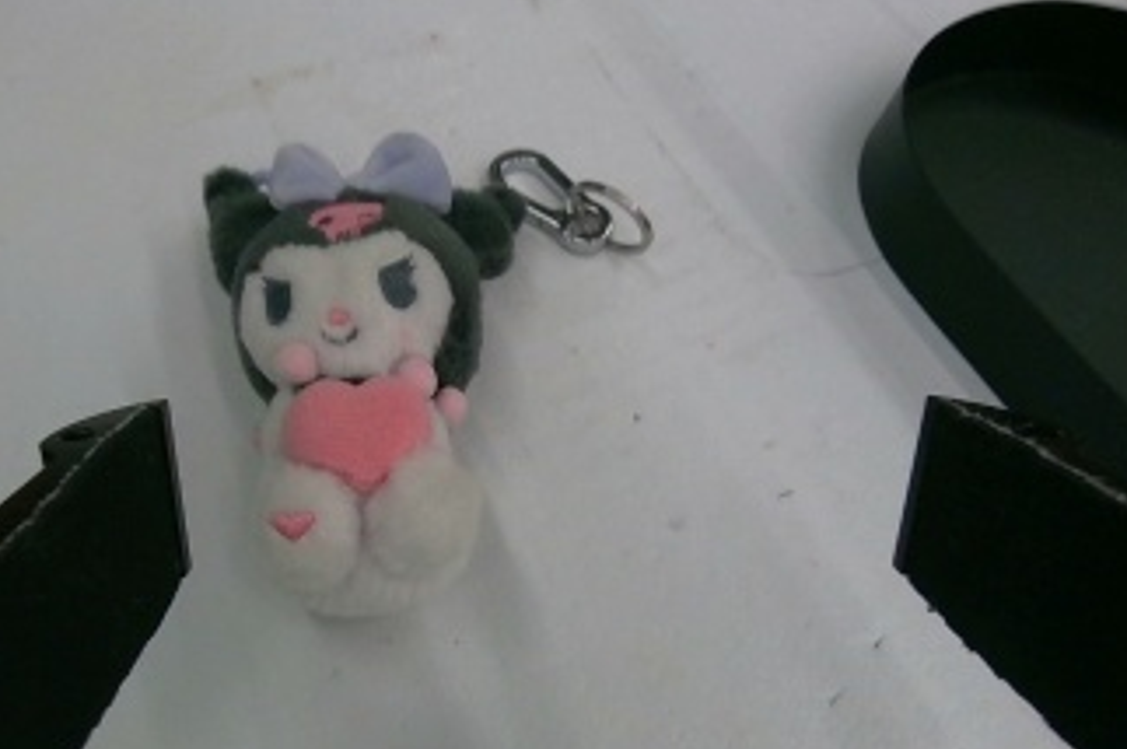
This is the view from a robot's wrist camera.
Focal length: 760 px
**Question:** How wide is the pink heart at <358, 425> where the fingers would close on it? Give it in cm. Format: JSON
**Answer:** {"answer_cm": 2.9}

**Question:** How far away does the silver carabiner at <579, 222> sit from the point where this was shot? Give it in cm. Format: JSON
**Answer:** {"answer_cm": 24.5}

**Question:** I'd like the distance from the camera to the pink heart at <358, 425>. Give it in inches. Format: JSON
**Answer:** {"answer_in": 6.1}

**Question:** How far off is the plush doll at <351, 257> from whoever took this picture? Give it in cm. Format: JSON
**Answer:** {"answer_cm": 17.1}

